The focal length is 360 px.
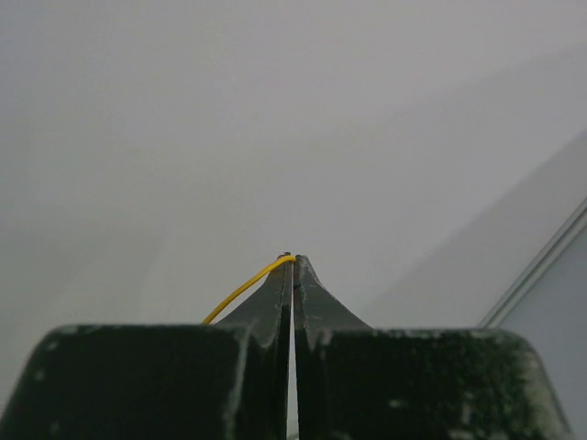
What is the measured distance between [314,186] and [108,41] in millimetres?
181

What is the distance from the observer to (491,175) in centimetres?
46.4

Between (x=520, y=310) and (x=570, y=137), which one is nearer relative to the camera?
(x=570, y=137)

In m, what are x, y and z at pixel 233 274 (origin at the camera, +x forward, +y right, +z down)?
(0.320, -0.056, 0.046)

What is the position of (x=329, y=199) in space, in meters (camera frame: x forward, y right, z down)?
(0.328, 0.030, -0.021)

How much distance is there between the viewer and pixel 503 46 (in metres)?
0.327

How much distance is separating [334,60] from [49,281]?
0.793ft

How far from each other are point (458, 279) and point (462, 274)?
1.2cm

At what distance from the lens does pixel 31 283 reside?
9.02 inches

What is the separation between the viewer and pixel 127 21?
176 mm

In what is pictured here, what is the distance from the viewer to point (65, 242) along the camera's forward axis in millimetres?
225

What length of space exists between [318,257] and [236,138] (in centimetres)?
16.8

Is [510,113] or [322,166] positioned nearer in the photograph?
[322,166]

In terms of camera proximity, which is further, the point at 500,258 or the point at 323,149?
the point at 500,258

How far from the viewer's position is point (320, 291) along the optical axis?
0.342ft

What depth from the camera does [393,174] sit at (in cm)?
35.5

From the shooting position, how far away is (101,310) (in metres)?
0.269

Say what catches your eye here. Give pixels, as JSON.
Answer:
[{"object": "single thin yellow cable", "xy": [240, 291]}]
